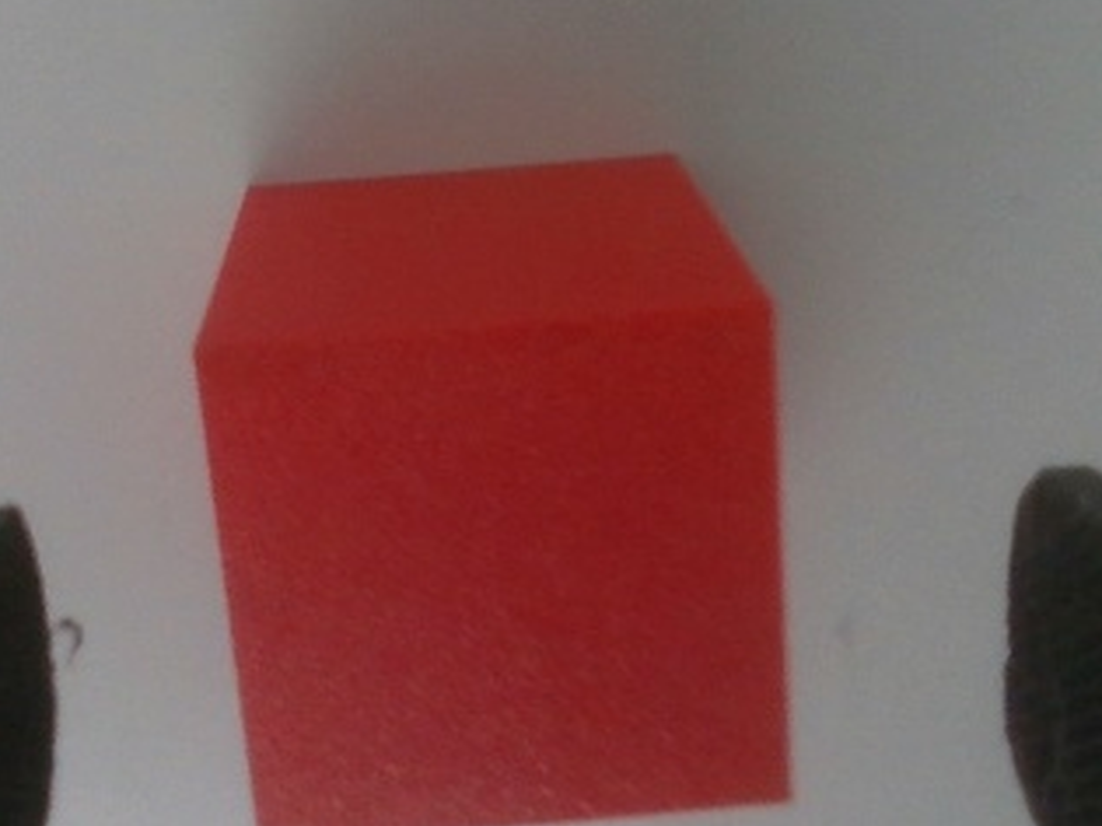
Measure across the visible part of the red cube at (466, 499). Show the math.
Actual span ≈ 4.5 cm
Edges: (219, 518), (773, 476)
Apparent span = sqrt((773 - 219)^2 + (518 - 476)^2) = 556 px
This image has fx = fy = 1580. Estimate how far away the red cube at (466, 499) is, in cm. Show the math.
Depth = focal length * actual span / apparent span = 1580 * 4.5 / 556 = 12.8 cm
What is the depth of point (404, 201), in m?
0.168
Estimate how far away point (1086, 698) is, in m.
0.105
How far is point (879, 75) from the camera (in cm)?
17.5
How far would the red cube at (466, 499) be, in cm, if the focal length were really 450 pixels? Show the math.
Depth = focal length * actual span / apparent span = 450 * 4.5 / 556 = 3.6 cm
